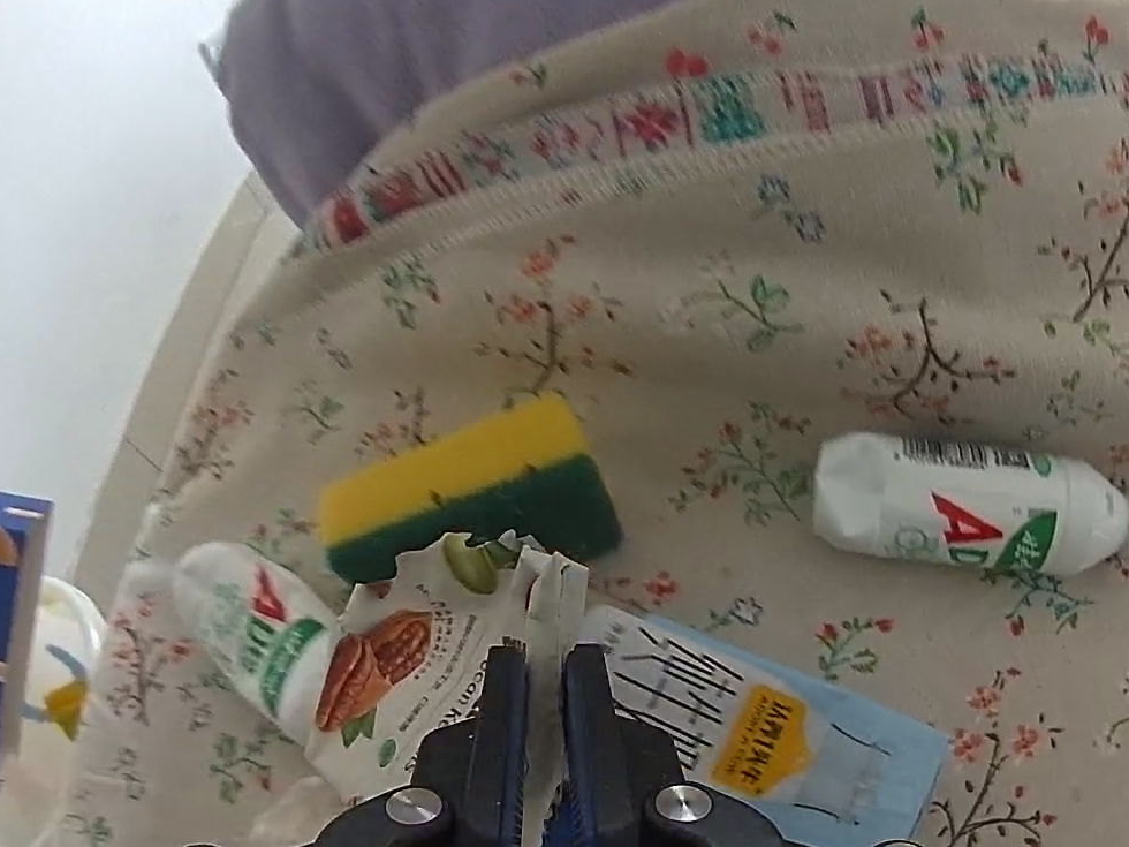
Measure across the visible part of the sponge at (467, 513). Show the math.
Real size ≈ 8.6 cm
Endpoints: (330, 564), (596, 466)
Size in pixels = √((596 − 330)² + (564 − 466)²) = 283 px
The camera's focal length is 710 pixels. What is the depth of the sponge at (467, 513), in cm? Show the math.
Distance from the camera = focal length × real size ÷ size in pixels = 710 × 8.6 ÷ 283 = 21.6 cm
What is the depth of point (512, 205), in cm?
21.9
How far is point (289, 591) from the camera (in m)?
0.24
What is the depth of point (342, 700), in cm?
17.0
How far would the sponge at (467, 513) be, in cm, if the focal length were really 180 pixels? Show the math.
Distance from the camera = focal length × real size ÷ size in pixels = 180 × 8.6 ÷ 283 = 5.5 cm
